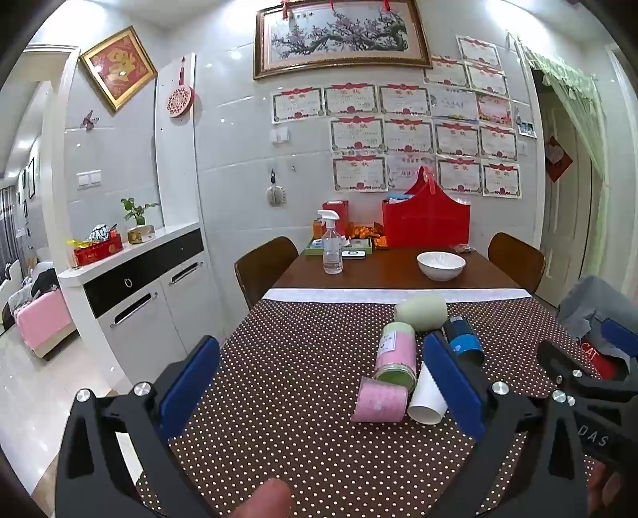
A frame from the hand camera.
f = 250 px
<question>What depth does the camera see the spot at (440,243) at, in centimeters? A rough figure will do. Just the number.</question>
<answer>104</answer>
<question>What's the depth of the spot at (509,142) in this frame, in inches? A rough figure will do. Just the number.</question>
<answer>37</answer>
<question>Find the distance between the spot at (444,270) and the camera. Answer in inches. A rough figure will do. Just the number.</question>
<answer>27</answer>
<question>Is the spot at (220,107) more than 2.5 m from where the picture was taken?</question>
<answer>no</answer>
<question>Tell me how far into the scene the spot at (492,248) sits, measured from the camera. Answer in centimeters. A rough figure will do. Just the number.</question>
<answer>101</answer>
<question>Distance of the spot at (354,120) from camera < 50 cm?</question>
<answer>no</answer>
